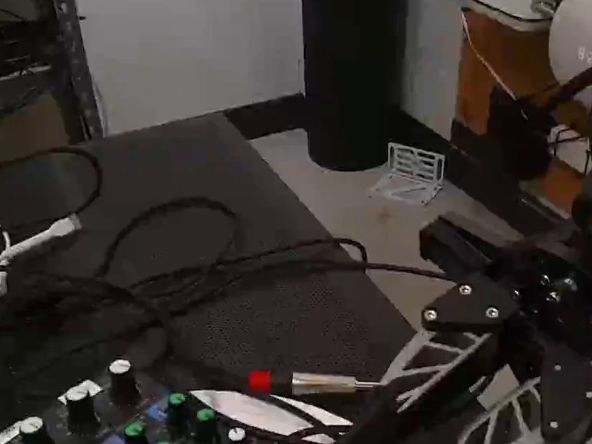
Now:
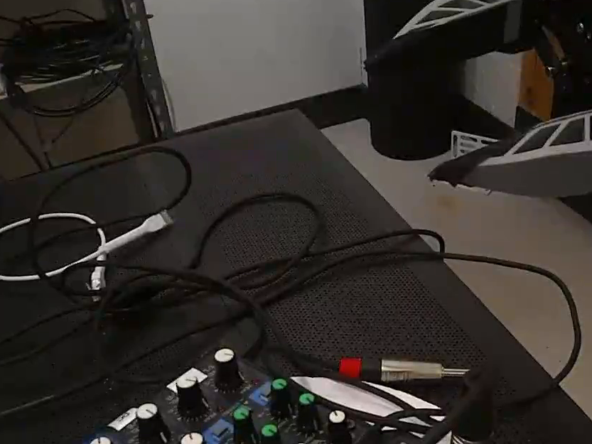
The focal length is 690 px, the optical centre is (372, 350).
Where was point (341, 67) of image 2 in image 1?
[280, 75]
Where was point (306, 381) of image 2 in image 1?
[211, 396]
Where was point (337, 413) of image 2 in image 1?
[237, 430]
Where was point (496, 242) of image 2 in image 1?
hidden
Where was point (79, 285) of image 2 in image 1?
out of view
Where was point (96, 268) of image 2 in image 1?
out of view
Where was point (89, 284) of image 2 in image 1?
out of view
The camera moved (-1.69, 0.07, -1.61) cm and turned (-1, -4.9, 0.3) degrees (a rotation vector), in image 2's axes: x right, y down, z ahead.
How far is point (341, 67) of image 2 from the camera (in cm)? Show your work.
In image 1: (280, 75)
Lens distortion: small
Without the rotation = (280, 75) rotated by (1, 4.9, -0.3) degrees = (338, 63)
Parallax in y = 63 - 67 = -4 px, too small to triangulate
Depth ~ 192.4 cm
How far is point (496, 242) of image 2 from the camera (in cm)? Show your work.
In image 1: hidden, so can't triangulate
Depth ~ 159.6 cm
